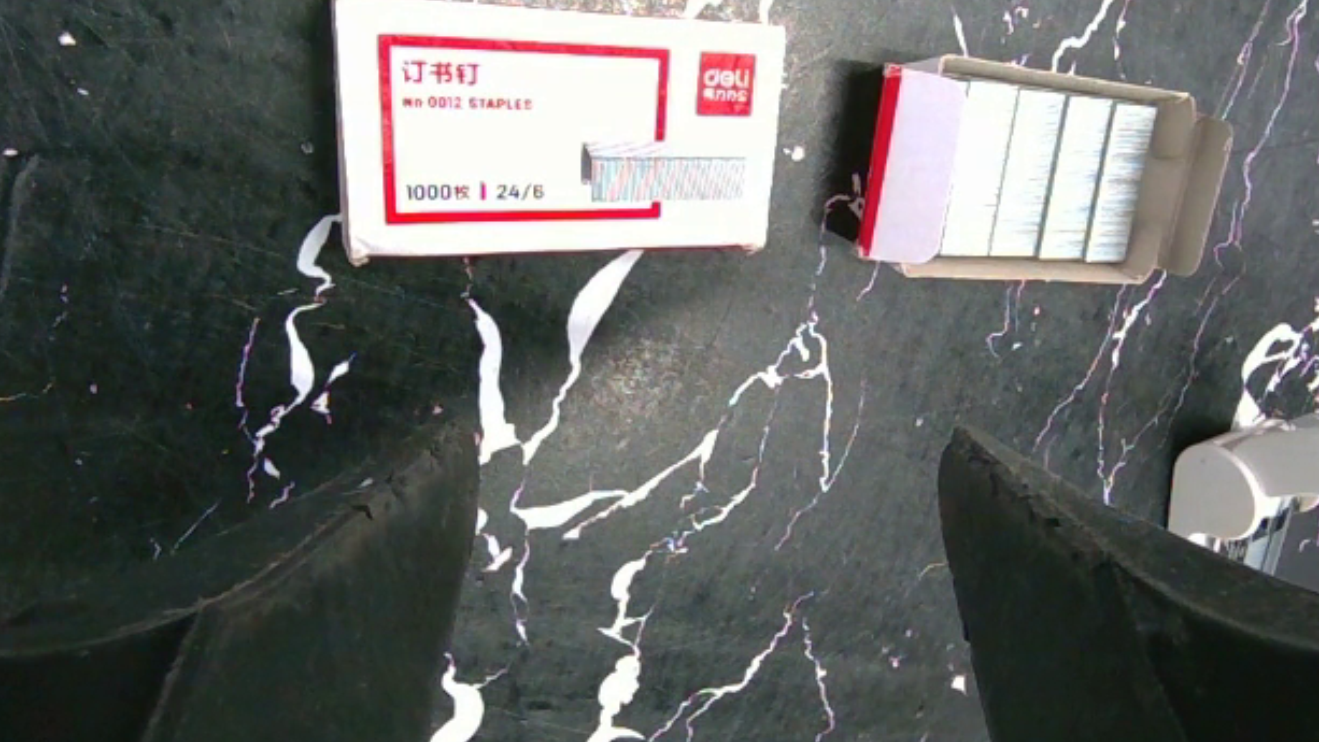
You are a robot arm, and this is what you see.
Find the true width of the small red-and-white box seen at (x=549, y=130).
roughly 3.6 cm
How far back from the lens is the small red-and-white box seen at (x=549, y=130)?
It's 14.0 cm away.
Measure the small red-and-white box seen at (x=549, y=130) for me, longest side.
6.7 cm, roughly.
